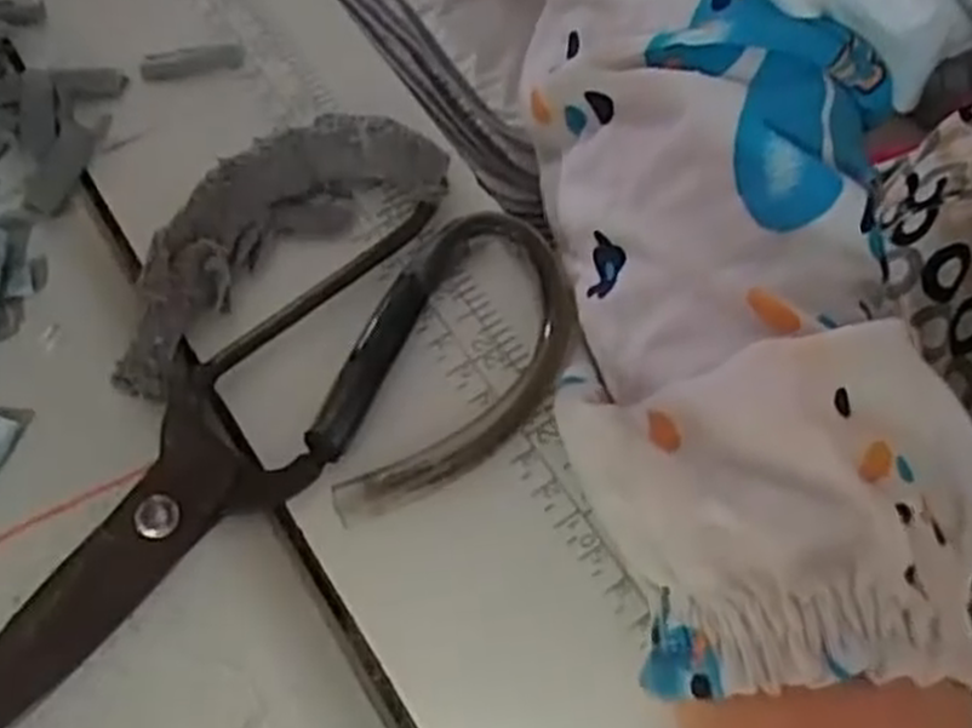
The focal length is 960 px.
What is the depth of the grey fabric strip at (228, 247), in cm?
27.1
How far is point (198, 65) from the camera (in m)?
0.305
